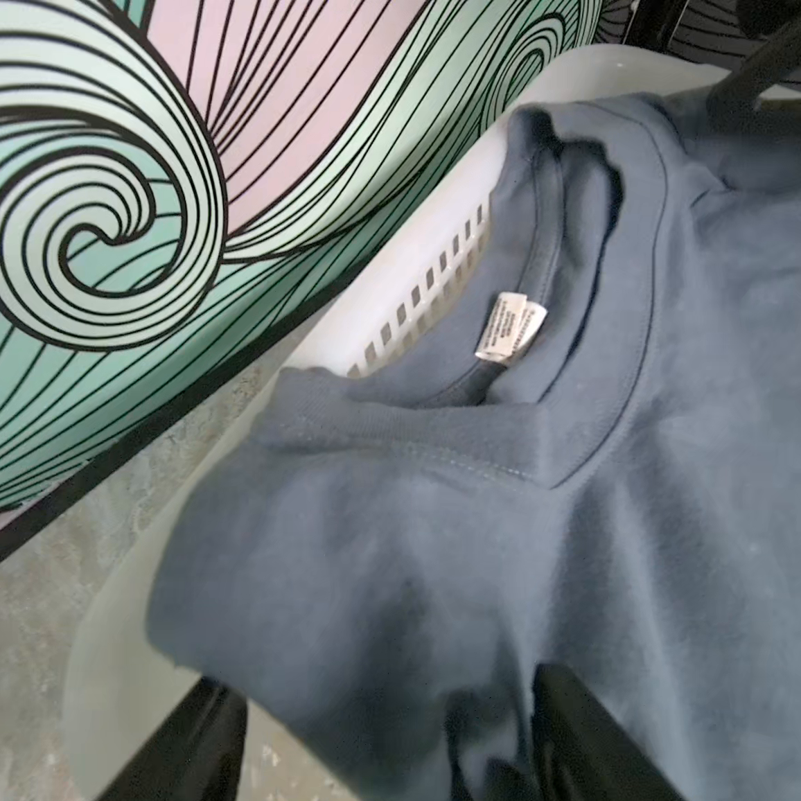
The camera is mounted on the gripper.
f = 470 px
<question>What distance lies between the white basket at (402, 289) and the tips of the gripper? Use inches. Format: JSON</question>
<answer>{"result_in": 5.1}</answer>
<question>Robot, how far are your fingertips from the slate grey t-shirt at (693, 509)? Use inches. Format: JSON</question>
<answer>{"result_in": 4.0}</answer>
